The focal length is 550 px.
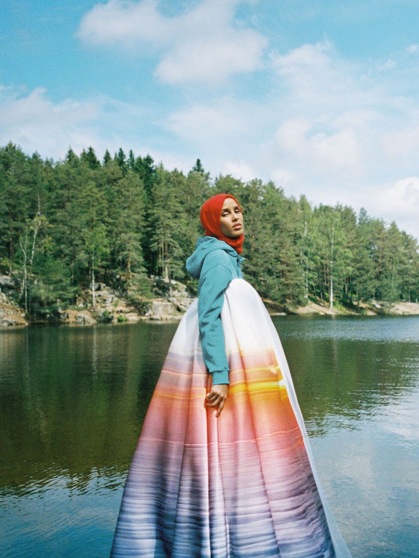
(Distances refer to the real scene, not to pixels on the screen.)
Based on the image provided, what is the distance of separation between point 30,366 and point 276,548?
13.4 m

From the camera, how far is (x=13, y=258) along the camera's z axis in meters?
55.0

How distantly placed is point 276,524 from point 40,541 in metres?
1.91

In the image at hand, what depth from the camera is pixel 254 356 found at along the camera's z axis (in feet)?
9.21

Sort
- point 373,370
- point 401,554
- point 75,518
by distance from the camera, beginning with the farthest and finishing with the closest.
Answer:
1. point 373,370
2. point 75,518
3. point 401,554

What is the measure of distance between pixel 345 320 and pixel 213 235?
1966 inches

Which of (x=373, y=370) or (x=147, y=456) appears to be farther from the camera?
(x=373, y=370)

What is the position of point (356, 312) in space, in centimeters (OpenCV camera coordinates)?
(2076, 468, 7633)

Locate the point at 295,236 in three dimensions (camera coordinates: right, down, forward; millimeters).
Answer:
(11575, -5661, 73650)

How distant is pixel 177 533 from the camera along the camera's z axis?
2637mm

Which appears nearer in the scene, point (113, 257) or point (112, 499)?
point (112, 499)

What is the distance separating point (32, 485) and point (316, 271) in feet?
250

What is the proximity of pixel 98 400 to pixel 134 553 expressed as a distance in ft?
22.4

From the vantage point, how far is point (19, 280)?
162ft

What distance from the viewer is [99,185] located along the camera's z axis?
70.0 meters

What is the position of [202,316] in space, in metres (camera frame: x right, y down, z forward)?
(-0.03, 0.19, 2.79)

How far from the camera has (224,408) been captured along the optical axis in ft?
8.99

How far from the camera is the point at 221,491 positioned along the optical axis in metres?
2.61

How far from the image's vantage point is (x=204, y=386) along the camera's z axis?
281 centimetres

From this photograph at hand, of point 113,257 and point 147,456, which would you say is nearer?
point 147,456

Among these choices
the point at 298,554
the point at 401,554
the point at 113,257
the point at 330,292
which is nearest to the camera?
the point at 298,554

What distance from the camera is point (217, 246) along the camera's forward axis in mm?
2991

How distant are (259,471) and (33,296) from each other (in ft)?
152
